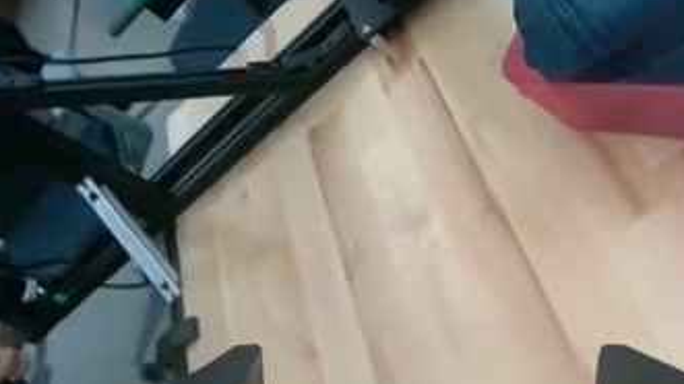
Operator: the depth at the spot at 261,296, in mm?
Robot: About 608 millimeters.
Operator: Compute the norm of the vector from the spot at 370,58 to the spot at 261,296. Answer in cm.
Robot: 25.0 centimeters
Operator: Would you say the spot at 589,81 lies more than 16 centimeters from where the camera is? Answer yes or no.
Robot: Yes.
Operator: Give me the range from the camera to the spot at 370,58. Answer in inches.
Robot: About 26.0 inches from the camera.
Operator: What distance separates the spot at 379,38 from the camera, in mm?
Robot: Somewhere near 651 millimeters.
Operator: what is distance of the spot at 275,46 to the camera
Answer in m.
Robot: The depth is 0.789 meters.
